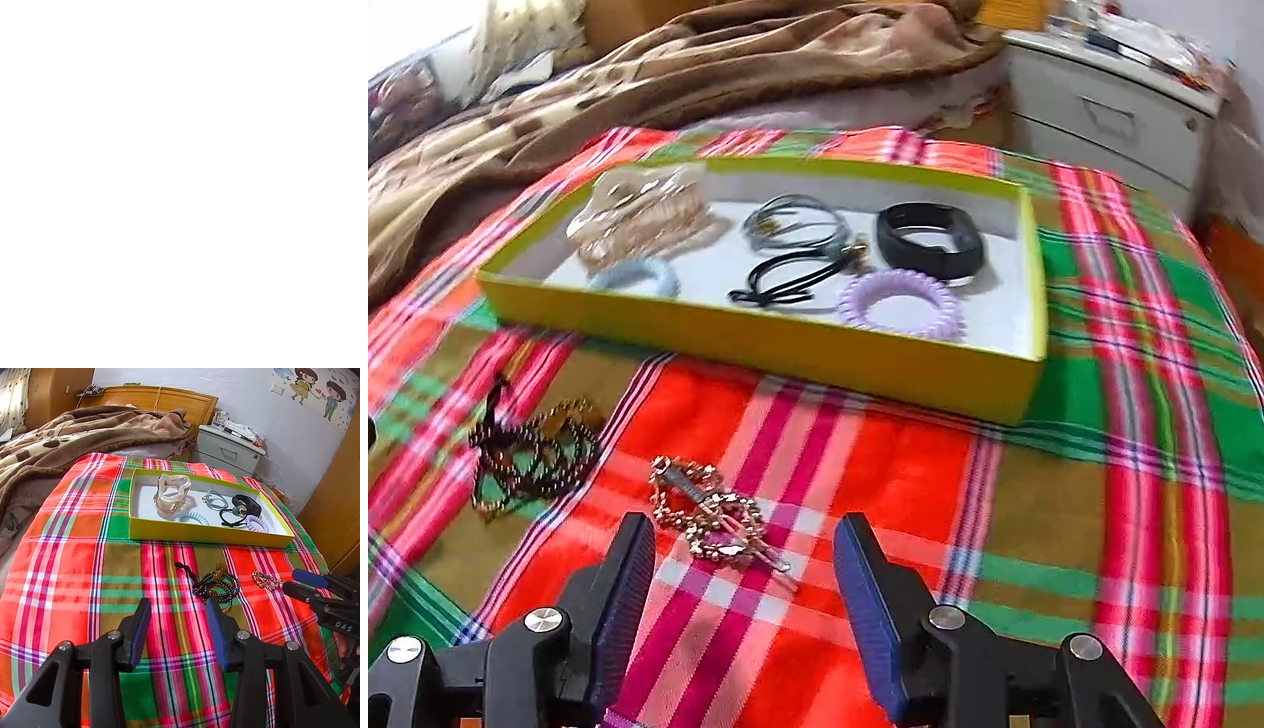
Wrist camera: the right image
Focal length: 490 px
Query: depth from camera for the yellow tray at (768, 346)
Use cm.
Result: 18.2 centimeters.
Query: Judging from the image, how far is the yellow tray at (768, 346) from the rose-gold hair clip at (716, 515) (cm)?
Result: 6.6 centimeters.
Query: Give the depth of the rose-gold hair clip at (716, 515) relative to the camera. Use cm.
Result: 15.1 centimeters.
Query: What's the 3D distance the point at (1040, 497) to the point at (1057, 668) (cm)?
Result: 9.2 centimeters.
